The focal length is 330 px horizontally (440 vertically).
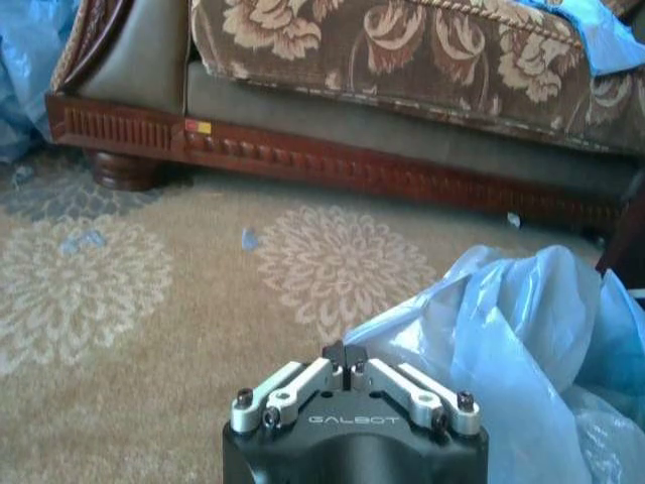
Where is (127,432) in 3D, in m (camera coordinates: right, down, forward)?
(-0.250, 0.175, 0.406)

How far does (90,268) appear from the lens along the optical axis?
0.583 metres

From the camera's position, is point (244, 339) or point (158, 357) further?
point (244, 339)

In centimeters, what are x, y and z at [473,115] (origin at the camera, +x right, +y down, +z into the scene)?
(34.7, -23.2, 77.8)

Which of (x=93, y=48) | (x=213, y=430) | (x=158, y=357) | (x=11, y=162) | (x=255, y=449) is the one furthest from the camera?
(x=11, y=162)

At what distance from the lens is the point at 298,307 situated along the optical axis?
63.6 cm

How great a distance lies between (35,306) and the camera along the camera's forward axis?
1.649 ft

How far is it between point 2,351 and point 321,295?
48.8 cm

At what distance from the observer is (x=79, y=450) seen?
379mm

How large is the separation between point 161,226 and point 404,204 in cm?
72.5

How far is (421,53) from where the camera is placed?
28.02 inches

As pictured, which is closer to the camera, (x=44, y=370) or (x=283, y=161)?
(x=44, y=370)

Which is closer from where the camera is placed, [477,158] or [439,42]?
[439,42]

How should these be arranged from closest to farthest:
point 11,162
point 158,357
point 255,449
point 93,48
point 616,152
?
point 255,449, point 158,357, point 93,48, point 11,162, point 616,152

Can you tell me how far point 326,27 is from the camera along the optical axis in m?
0.657

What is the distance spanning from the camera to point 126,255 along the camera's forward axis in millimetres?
630

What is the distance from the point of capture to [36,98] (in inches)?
28.78

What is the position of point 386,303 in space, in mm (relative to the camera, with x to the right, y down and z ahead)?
(126, 92, 702)

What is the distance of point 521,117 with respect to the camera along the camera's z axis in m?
0.801

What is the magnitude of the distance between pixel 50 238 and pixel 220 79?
15.95 inches

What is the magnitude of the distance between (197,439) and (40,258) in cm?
41.0

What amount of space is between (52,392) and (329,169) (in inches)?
24.72

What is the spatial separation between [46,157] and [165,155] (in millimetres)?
330
